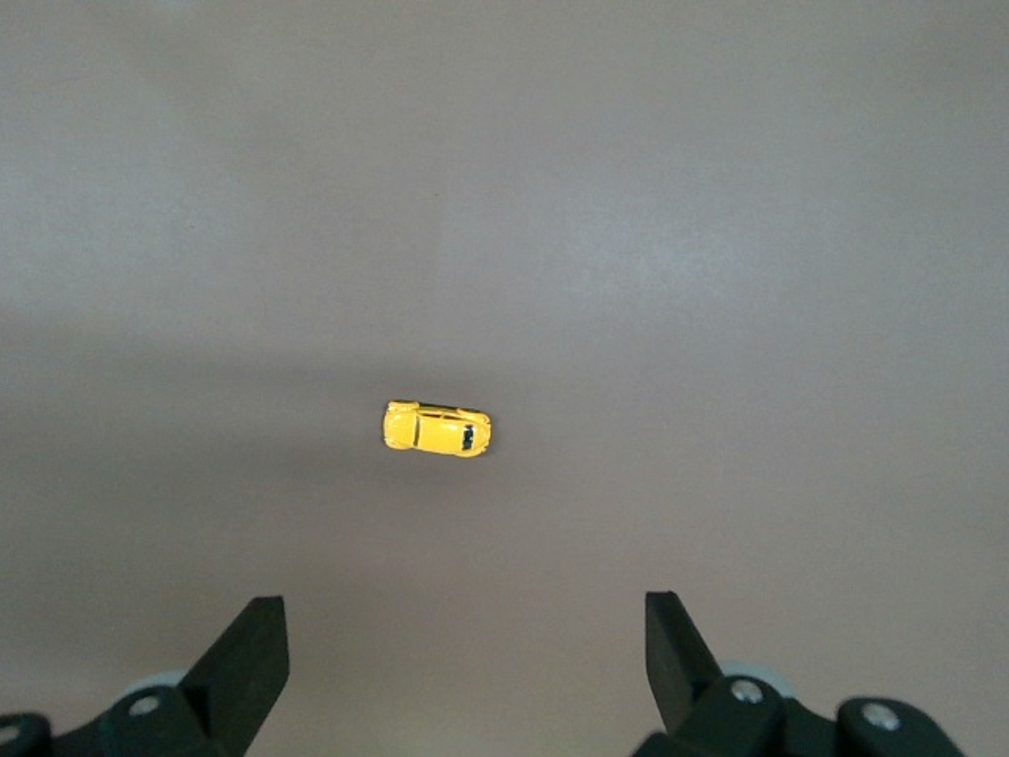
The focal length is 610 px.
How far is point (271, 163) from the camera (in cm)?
59.9
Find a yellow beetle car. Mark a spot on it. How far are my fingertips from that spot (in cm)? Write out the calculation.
Where the fingertips would meet: at (468, 603), depth ~ 16.4 cm
Yellow beetle car: at (439, 429), depth ~ 57.8 cm
Ahead = object depth - fingertip depth = 57.8 - 16.4 = 41.4 cm
Right of the fingertips ~ -5.5 cm
Down from the fingertips ~ -1.4 cm
Distance = sqrt(ahead**2 + right**2 + down**2) = sqrt(41.4**2 + (-5.5)**2 + (-1.4)**2) = 41.8 cm
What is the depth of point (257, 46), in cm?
58.6
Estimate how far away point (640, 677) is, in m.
0.642
